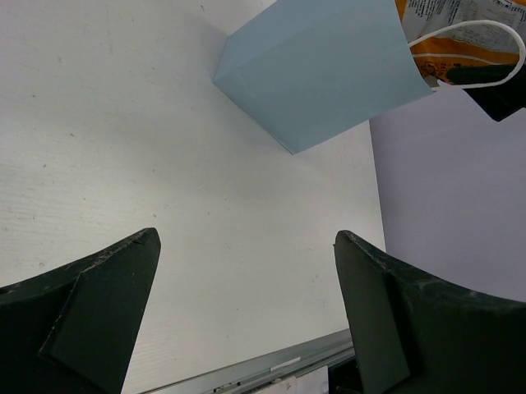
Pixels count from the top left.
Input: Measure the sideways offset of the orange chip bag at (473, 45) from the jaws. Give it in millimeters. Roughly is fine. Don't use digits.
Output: two hundred fifty-one millimetres right
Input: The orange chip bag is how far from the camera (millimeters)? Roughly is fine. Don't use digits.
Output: three hundred sixty-five millimetres
